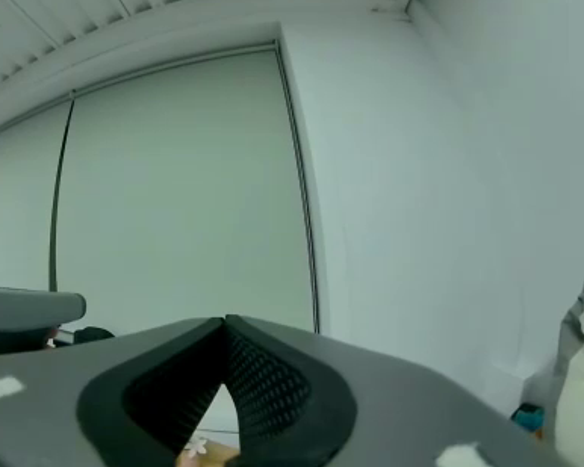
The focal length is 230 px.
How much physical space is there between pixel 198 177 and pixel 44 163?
1.442 meters

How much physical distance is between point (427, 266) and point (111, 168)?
188.6 cm

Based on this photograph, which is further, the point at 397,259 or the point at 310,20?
the point at 310,20

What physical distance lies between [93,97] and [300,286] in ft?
6.885

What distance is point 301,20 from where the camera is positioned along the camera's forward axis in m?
1.159

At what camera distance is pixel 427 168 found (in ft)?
3.624

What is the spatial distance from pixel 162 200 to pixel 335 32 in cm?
151.7

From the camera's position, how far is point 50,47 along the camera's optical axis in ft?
2.715

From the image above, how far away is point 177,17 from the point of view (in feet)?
3.355

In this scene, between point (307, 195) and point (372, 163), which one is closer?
point (372, 163)

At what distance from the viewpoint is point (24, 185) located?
1.037 m

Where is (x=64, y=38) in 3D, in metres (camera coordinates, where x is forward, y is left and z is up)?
(0.834, 1.745, 1.612)

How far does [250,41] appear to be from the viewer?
1.268 metres

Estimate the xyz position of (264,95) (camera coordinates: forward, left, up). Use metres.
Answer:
(1.285, 0.138, 0.862)

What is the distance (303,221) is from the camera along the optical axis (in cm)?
122.8

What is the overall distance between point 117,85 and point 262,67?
1168 mm

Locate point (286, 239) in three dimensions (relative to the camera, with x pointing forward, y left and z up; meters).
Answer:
(1.211, 0.026, -0.032)

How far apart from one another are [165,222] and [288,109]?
1006mm

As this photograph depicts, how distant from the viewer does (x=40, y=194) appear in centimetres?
105.4

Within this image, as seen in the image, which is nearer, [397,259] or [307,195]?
[397,259]

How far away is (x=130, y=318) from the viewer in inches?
42.47
